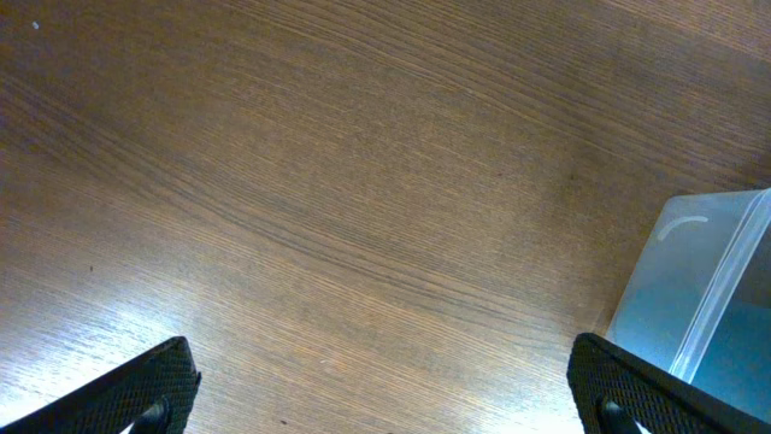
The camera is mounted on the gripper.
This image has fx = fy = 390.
what's the side-to-side gap from the fingers to the container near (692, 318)
A rough figure will do. -> right 7 in
In gripper-forward terms, how far away is the container from the tips? A rough figure will do. -> 4 in
